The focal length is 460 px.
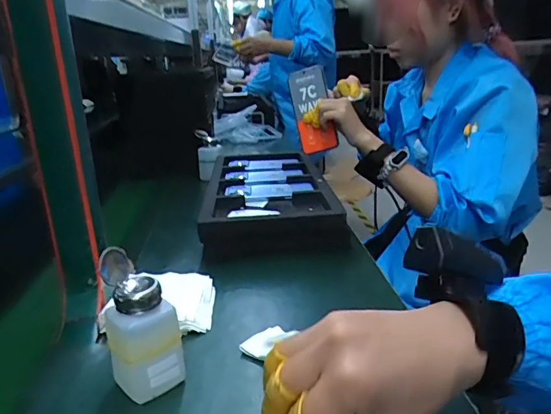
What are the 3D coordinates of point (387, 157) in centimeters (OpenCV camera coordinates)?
(19.4, -8.6, 79.8)

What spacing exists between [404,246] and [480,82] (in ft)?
1.097

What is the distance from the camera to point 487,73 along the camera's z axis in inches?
28.77

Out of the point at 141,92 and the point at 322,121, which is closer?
the point at 322,121

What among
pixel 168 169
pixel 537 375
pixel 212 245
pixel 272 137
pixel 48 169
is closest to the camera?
pixel 537 375

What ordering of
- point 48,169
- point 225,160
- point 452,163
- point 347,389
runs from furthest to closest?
point 225,160 > point 452,163 > point 48,169 > point 347,389

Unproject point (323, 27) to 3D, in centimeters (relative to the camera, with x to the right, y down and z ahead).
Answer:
(14.6, -54.8, 141.4)

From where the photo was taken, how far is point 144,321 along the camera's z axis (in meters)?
0.389

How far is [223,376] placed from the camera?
441 mm

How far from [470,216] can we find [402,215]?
0.780ft

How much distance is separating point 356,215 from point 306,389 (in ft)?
7.500

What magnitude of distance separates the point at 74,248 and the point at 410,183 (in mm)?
562

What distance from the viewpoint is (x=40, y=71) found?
1.429 feet

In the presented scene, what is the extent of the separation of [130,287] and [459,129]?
60.3cm

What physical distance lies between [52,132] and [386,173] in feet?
1.750

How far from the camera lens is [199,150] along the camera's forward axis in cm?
106.6

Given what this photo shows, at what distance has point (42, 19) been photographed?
41.8cm

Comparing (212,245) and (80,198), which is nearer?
(80,198)

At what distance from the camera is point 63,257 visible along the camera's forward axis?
19.78 inches

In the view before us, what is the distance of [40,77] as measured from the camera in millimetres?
437

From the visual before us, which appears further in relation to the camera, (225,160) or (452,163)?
(225,160)

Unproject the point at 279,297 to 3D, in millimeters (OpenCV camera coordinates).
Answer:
(5, 110, 564)

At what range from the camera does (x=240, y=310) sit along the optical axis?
53.8 cm
